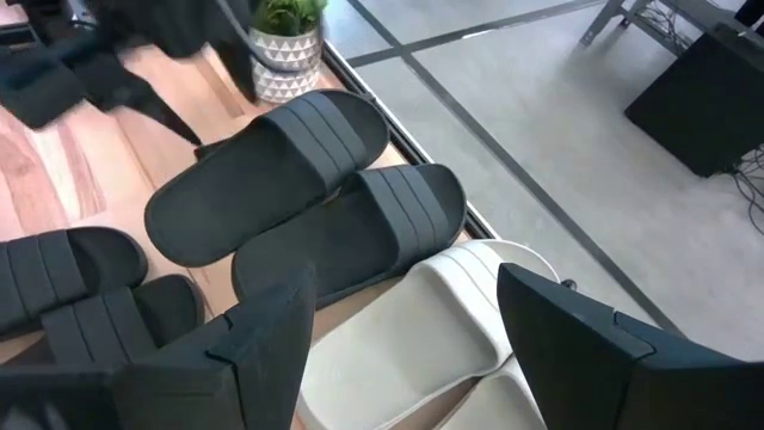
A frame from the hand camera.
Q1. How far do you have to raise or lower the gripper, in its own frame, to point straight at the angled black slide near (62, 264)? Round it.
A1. 5 in down

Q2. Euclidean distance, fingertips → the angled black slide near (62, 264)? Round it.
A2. 17 in

